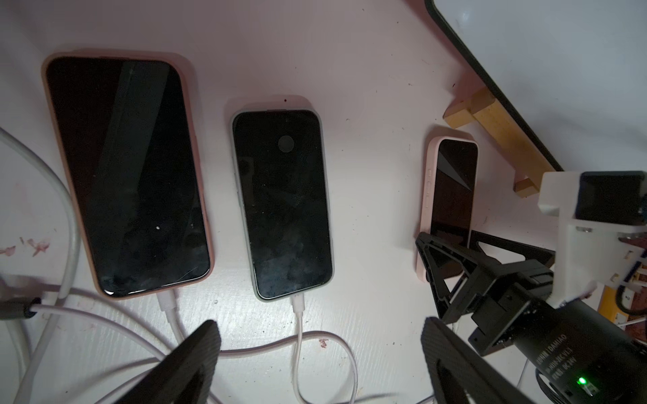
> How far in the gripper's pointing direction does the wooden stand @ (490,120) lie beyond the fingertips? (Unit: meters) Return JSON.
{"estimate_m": 0.154}
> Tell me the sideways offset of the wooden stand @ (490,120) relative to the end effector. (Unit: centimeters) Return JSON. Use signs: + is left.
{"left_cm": -15.5}
